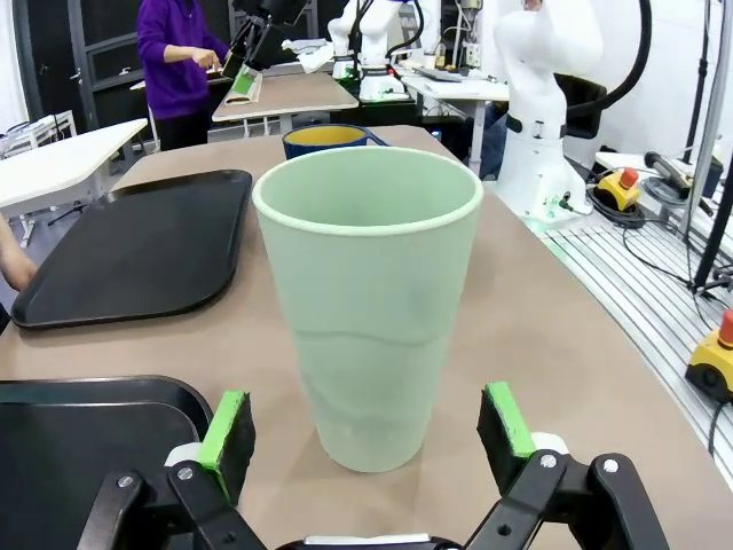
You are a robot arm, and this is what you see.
**Camera-to-pixel <557, 228> range?**
736 mm

**Distance of pixel <179, 351> from the lens?**
301 mm

**Which object, pixel <614, 340> or pixel <422, 392>, has more distance to the camera?**
pixel <614, 340>

**Say whether pixel <167, 406> is located less than 100 mm from the camera that shot this. Reply YES or NO.**
NO

**How far from the camera would you say pixel <661, 206> is?**
779 mm

**What distance is there between pixel <422, 392> and pixel <104, 117>?**
5094 mm

